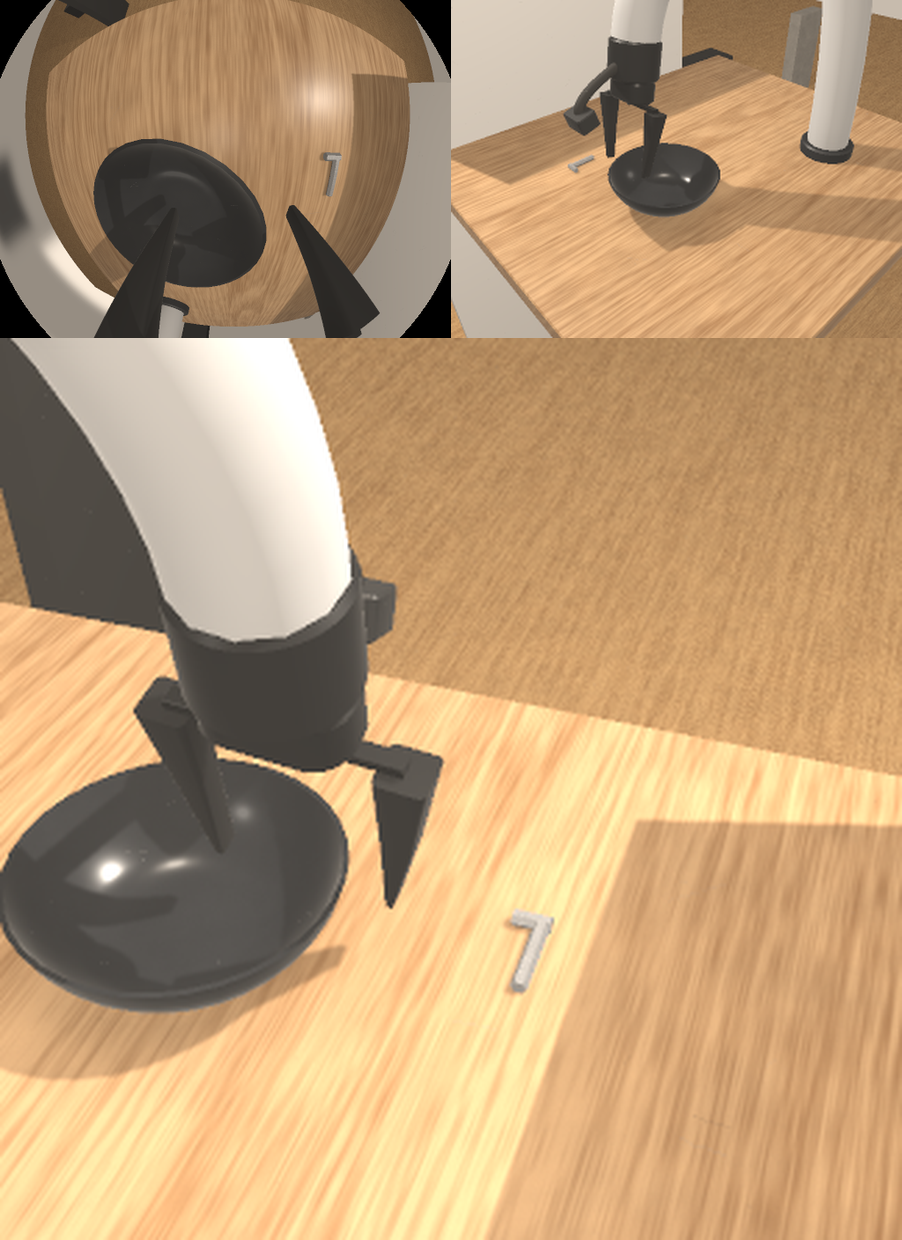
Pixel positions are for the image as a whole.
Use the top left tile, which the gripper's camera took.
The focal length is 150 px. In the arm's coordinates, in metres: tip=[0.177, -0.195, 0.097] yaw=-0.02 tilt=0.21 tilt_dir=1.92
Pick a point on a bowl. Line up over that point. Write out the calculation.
Bowl: at (200, 200)
Going straight down, the gripper lands at: (234, 200)
Gap right in the picture ≈ -0.033 m
Gap up in the picture ≈ -0.011 m
Picture right, in the arm's axes = (cos(yaw), sin(yaw)) = (cos(-0.02), sin(-0.02)) = (1.000, -0.020)
Picture up, in the arm's axes = (-sin(yaw), cos(yaw)) = (0.020, 1.000)
Move = gap right × picture right + gap up × picture up = -0.033 × (1.000, -0.020) + (-0.011) × (0.020, 1.000) = (-0.033, -0.010) m
Target = tip + move = (0.177, -0.195) + (-0.033, -0.010) = (0.144, -0.205) m
Distance to move = √((-0.033)² + (-0.010)²) = 0.034 m
Lined up to begin with (within 0.02 m)? 0.034 ≥ 0.02, so no
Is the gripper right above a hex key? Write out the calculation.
Hex key: at (333, 170)
Going straight down, the gripper lands at: (234, 200)
Gap right in the picture ≈ 0.104 m
Gap up in the picture ≈ 0.025 m
Picture right, in the arm's axes = (cos(yaw), sin(yaw)) = (cos(-0.02), sin(-0.02)) = (1.000, -0.020)
Picture up, in the arm's axes = (-sin(yaw), cos(yaw)) = (0.020, 1.000)
Move = gap right × picture right + gap up × picture up = 0.104 × (1.000, -0.020) + 0.025 × (0.020, 1.000) = (0.104, 0.023) m
Target = tip + move = (0.177, -0.195) + (0.104, 0.023) = (0.281, -0.172) m
Distance to move = √(0.104² + 0.023²) = 0.107 m
Lined up (within 0.02 m)? 0.107 ≥ 0.02, so no
